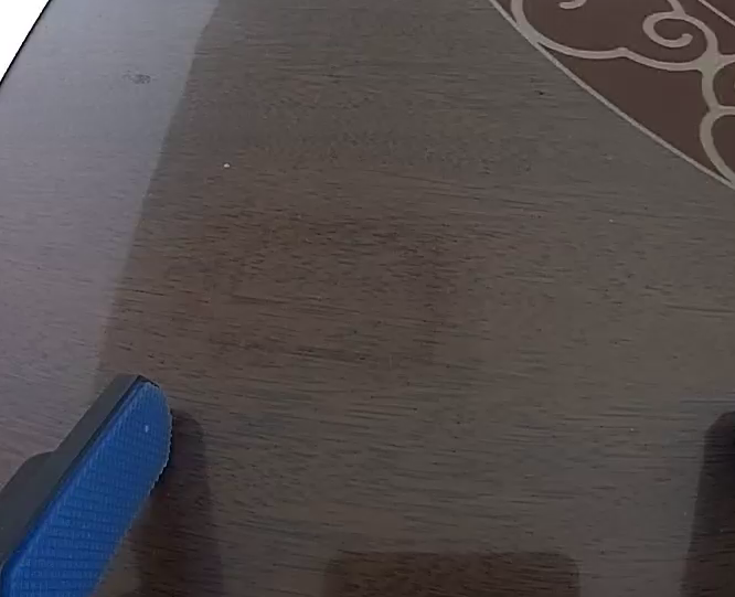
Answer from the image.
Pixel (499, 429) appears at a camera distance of 0.116 m.
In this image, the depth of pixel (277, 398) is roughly 0.123 m.
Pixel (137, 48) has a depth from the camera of 0.170 m.
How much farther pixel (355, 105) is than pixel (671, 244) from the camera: 0.025 m.
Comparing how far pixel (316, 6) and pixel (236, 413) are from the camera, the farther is pixel (316, 6).
